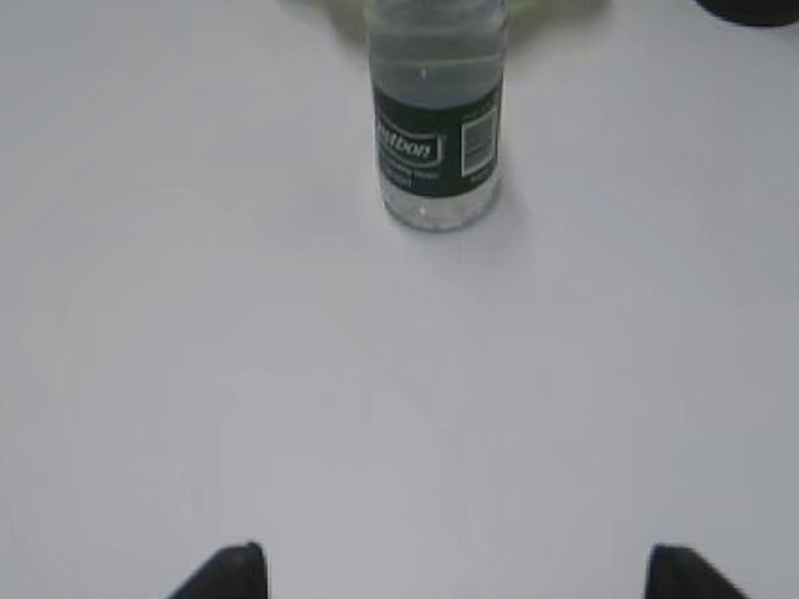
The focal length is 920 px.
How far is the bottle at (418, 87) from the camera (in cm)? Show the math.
Real span ≈ 5.3 cm
Edges: (374, 87), (500, 87)
Span in pixels = 500 − 374 = 126 px
Depth = focal length × real span / span in pixels = 920 × 5.3 / 126 = 38.7 cm
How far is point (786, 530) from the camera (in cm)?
36.5
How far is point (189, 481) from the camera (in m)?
0.375
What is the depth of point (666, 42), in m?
0.527
